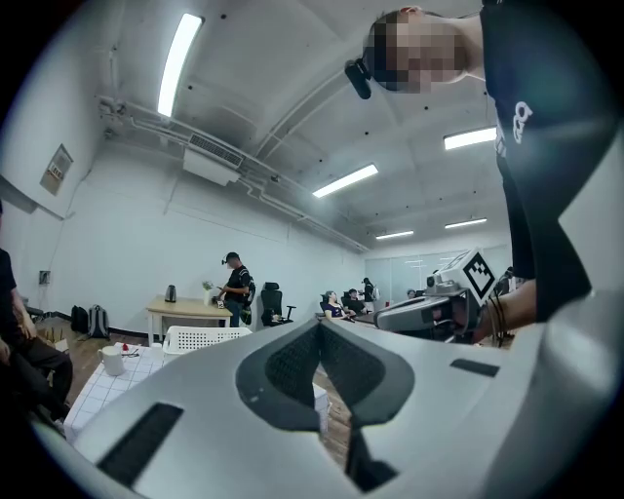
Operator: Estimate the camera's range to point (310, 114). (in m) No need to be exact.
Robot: 1.6
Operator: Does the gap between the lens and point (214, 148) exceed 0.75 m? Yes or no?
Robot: Yes
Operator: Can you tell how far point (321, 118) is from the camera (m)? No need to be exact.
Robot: 1.9
